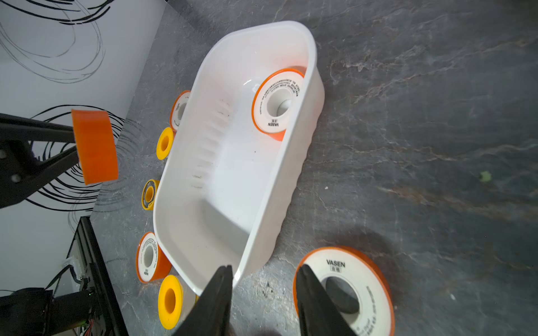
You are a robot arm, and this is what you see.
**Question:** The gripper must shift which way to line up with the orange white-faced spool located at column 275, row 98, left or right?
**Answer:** Right

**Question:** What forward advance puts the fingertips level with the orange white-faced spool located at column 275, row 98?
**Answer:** 6.4in

